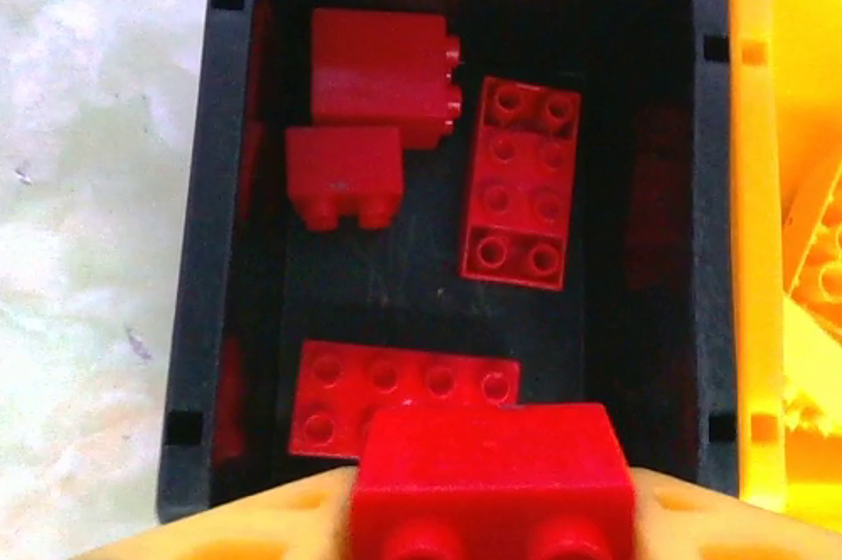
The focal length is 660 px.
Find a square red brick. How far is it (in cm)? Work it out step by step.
Pixel: (490, 473)
Edge pixels: (349, 530), (634, 530)
Size in pixels = 634 - 349 = 285 px
Real size ~ 3.2 cm
Distance from the camera = focal length * real size / size in pixels = 660 * 3.2 / 285 = 7.4 cm
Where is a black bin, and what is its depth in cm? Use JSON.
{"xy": [204, 187], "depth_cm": 13.4}
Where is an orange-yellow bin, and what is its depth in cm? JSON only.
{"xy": [751, 237], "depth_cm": 15.4}
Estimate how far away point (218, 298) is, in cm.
13.2
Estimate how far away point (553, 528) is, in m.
0.073
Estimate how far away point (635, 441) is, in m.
0.178
